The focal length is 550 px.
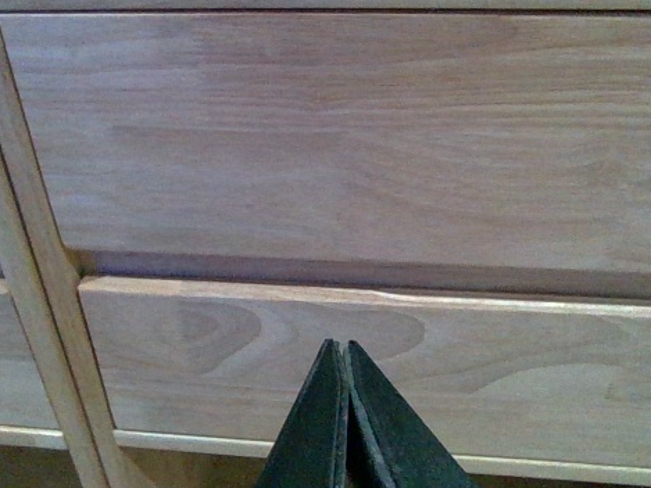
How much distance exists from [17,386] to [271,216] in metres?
0.25

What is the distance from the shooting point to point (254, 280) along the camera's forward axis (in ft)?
1.13

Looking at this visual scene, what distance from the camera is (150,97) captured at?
266 mm

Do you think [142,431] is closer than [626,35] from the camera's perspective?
No

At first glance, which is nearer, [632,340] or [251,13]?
[251,13]

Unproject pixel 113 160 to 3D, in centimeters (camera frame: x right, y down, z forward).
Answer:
(-11.3, -4.5, 28.8)

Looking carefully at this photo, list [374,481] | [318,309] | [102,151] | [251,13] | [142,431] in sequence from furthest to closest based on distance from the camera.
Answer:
[142,431] > [318,309] > [102,151] > [251,13] > [374,481]

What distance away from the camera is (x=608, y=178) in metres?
0.28

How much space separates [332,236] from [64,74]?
16.1cm

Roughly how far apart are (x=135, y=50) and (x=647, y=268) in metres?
0.29

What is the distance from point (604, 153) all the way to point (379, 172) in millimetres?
108

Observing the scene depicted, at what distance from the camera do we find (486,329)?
344mm

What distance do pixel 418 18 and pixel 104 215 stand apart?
19.8cm

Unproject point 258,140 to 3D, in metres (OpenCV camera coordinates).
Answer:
(-0.034, -0.052, 0.277)

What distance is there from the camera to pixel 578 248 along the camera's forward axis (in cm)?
30.9

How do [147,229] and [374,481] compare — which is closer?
[374,481]

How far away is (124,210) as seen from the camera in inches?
12.06

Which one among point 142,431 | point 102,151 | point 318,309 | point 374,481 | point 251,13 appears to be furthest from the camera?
point 142,431

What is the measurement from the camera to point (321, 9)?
24.3 centimetres

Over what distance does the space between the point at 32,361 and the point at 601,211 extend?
1.220ft

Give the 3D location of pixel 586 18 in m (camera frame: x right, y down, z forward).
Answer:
(0.110, -0.096, 0.238)

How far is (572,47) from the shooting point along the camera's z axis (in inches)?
9.68

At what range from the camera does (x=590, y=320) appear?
1.108ft
